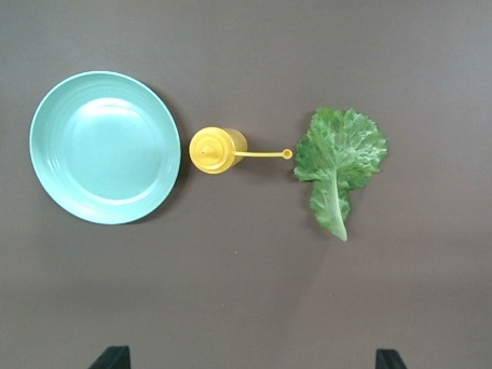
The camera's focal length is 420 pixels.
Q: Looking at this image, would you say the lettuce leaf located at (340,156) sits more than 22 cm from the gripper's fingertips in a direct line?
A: yep
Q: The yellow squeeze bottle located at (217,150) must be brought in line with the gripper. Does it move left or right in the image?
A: right
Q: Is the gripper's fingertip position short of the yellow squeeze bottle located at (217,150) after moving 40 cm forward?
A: nope
